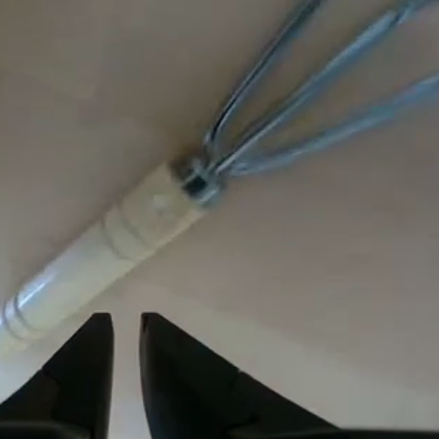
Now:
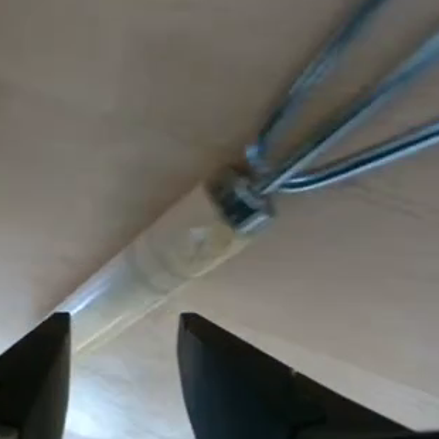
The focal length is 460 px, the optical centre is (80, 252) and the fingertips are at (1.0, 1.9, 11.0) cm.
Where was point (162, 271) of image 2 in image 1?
[128, 234]
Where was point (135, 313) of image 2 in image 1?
[100, 282]
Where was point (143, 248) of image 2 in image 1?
[113, 217]
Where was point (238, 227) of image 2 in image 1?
[196, 198]
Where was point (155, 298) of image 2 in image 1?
[120, 263]
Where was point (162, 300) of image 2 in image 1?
[126, 269]
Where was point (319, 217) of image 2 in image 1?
[260, 197]
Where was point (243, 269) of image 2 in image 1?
[196, 245]
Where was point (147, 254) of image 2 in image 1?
[117, 221]
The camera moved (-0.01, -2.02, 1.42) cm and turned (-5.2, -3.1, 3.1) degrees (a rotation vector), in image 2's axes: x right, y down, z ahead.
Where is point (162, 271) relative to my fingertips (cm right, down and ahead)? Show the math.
Match in image 1: (128, 234)
Lens distortion: small
Without the rotation = (128, 234) rotated by (5.2, 3.1, -3.1) degrees = (152, 188)
Parallax in y = 188 − 271 = -83 px
Pixels from centre = 188 − 252 = -64 px
Depth = (focal length × move down − pixels from centre × move ahead) ÷ parallax = (460 × (-2.02) − (-64) × 1.42) ÷ (-83) = (-929.2 − (-90.88)) ÷ (-83) = -838.32 ÷ (-83) = 10.1 cm
Right of the camera = (x − centre x) × depth ÷ focal length = (162 − 80) × 10.1 ÷ 460 = 1.8 cm
Down from the camera = (y − centre y) × depth ÷ focal length = (271 − 252) × 10.1 ÷ 460 = 0.4 cm
From the fingertips = (right, down, depth) − fingertips = (1.8, 0.4, 10.1) − (1.0, 1.9, 11.0) = (0.8, -1.5, -0.9) cm
Between the fingers? maybe
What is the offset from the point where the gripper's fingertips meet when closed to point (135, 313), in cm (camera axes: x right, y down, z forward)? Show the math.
Match in image 1: (100, 282)
Lens distortion: small
Without the rotation = (100, 282) rotated by (5.2, 3.1, -3.1) degrees = (125, 238)
Parallax in y = 238 − 313 = -75 px
Pixels from centre = 238 − 252 = -14 px
Depth = (focal length × move down − pixels from centre × move ahead) ÷ parallax = (460 × (-2.02) − (-14) × 1.42) ÷ (-75) = (-929.2 − (-19.88)) ÷ (-75) = -909.32 ÷ (-75) = 12.1 cm
Right of the camera = (x − centre x) × depth ÷ focal length = (135 − 80) × 12.1 ÷ 460 = 1.4 cm
Down from the camera = (y − centre y) × depth ÷ focal length = (313 − 252) × 12.1 ÷ 460 = 1.6 cm
From the fingertips = (right, down, depth) − fingertips = (1.4, 1.6, 12.1) − (1.0, 1.9, 11.0) = (0.4, -0.3, 1.1) cm
Between the fingers? maybe
